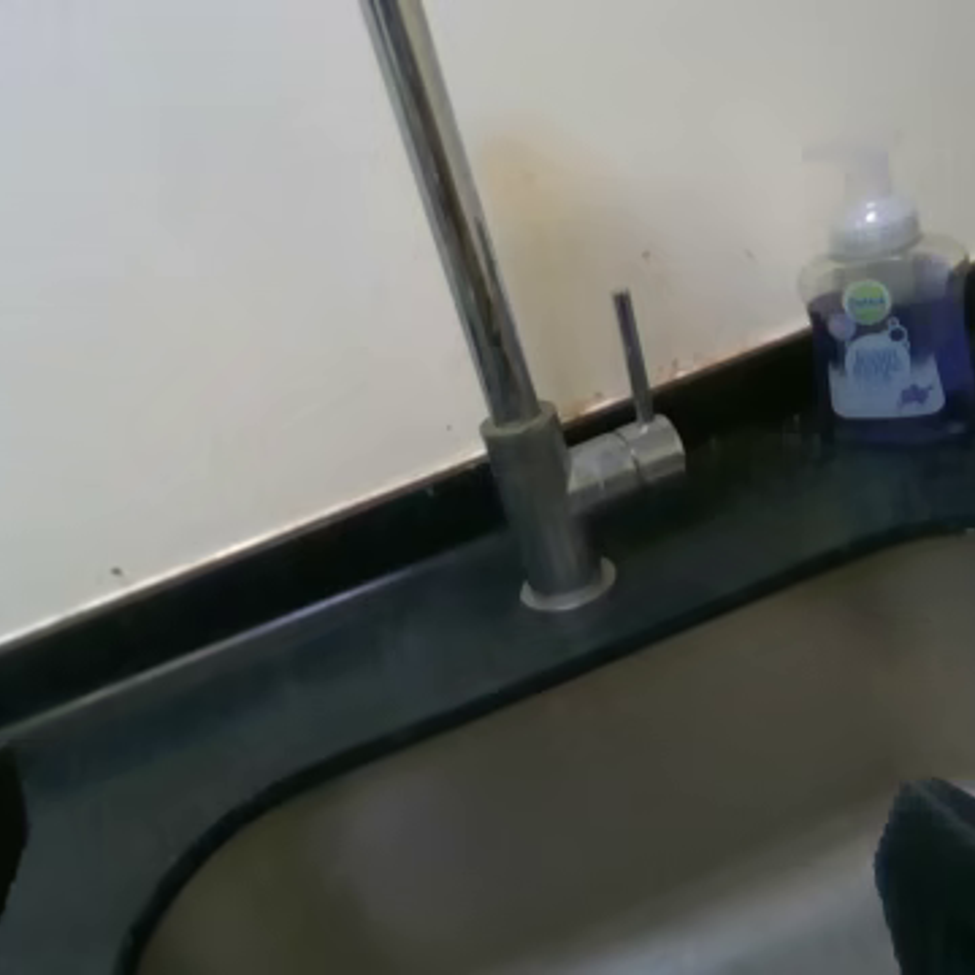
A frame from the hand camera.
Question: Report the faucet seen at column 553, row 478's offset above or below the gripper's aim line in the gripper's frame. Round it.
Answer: down 11 cm

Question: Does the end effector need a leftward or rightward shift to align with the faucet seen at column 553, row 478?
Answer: right

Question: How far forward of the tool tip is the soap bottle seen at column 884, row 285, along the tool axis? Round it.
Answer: 39 cm

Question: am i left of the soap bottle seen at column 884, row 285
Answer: yes

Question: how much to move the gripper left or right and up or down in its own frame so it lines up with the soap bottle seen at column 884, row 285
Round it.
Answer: right 22 cm, down 4 cm

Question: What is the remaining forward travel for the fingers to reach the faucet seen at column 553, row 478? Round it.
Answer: 30 cm

